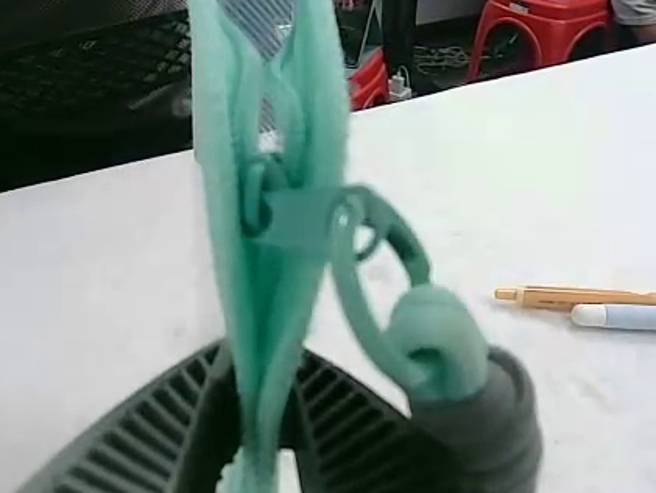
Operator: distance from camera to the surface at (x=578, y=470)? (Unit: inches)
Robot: 11.6 in.
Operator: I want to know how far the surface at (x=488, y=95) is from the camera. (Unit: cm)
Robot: 57.4 cm.
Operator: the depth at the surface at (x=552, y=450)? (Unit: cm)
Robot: 30.2 cm.
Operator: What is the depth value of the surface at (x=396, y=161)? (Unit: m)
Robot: 0.492 m.
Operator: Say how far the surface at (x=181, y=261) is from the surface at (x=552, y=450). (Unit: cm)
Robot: 21.8 cm.
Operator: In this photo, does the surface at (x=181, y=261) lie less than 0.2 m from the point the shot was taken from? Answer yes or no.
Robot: No.
